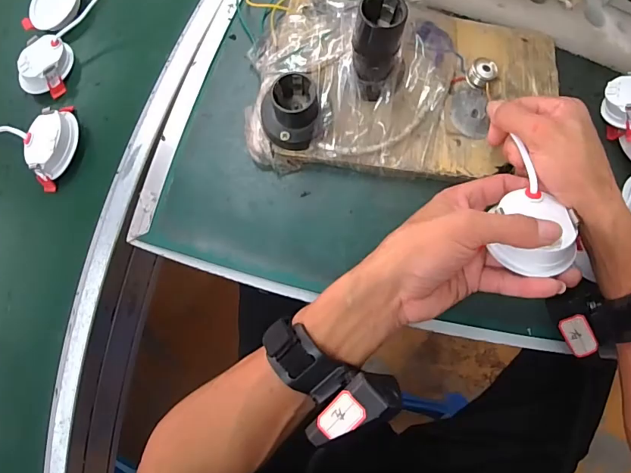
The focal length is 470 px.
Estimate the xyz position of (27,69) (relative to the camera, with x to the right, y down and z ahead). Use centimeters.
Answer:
(-33.9, -16.7, 43.1)

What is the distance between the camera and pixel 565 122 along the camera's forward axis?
0.29 meters

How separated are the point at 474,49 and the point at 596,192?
193 mm

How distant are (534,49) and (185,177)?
35.4 centimetres

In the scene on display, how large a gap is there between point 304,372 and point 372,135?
7.70 inches

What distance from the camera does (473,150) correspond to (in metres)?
0.38

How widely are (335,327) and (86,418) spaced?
30.0cm

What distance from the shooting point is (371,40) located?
0.34m

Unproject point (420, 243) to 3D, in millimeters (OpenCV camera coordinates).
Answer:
(64, 4, 279)

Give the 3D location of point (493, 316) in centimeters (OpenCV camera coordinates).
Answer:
(14.2, 6.9, 35.8)

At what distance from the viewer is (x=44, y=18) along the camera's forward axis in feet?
1.50

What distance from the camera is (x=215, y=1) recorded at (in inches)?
17.30

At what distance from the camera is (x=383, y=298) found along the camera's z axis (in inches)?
11.45

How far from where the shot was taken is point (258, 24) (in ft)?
1.41

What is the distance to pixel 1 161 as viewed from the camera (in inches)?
17.58

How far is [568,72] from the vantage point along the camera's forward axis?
15.55 inches
